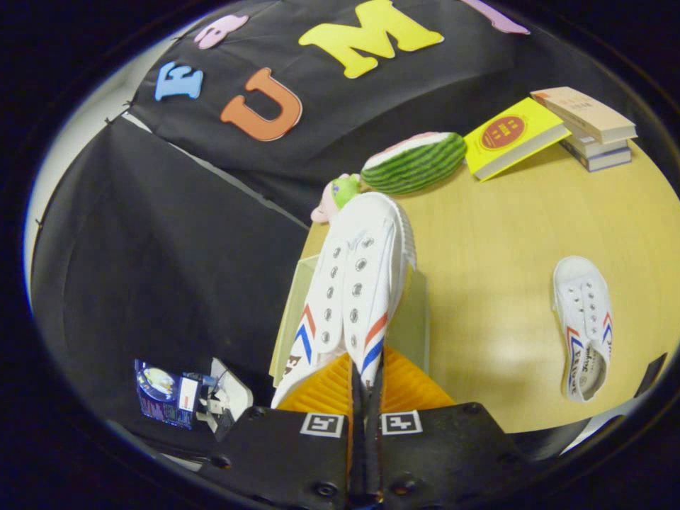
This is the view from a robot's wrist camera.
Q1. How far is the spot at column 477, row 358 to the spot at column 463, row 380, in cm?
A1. 4.5 centimeters.

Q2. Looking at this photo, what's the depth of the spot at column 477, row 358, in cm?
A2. 26.3 centimeters.

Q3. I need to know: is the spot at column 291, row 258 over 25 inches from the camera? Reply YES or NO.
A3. YES.

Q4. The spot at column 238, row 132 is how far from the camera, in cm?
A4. 70.9 centimeters.

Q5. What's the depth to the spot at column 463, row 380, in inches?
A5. 10.1 inches.

